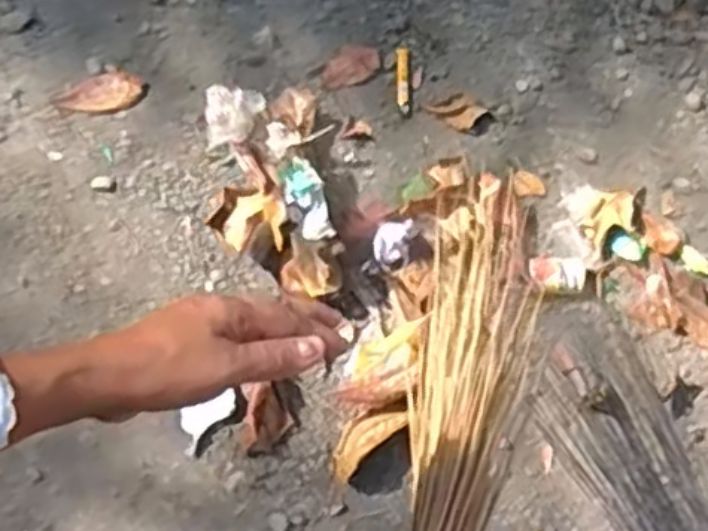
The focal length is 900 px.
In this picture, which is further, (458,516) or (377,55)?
(377,55)

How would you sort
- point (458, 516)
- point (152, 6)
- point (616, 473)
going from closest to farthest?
point (458, 516) → point (616, 473) → point (152, 6)

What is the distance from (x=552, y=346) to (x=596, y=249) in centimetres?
17.3

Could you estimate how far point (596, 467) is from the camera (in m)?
1.264

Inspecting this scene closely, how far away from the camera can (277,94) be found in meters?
1.470

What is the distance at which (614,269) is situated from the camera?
135.0 centimetres

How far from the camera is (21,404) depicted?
447 millimetres

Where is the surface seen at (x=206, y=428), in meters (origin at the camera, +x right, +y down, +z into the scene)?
(-0.204, 0.227, 1.285)

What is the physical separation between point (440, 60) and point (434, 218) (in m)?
0.332

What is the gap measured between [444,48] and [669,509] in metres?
0.808

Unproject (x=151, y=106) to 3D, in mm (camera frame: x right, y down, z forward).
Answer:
(-326, -257, 1471)

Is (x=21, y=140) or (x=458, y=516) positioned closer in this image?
(x=458, y=516)

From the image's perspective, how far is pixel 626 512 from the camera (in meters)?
1.246

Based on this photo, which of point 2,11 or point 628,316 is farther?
point 2,11

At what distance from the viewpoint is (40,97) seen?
147.7cm

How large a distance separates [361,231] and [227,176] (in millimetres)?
242

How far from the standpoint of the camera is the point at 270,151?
4.652 ft

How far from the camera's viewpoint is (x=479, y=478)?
0.712 meters

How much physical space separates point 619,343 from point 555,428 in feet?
0.541

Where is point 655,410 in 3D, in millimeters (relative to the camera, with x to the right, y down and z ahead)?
(438, 212, 1279)

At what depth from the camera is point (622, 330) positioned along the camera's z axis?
1.327 m

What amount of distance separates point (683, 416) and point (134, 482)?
0.778 m

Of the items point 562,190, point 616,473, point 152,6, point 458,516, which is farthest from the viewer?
point 152,6
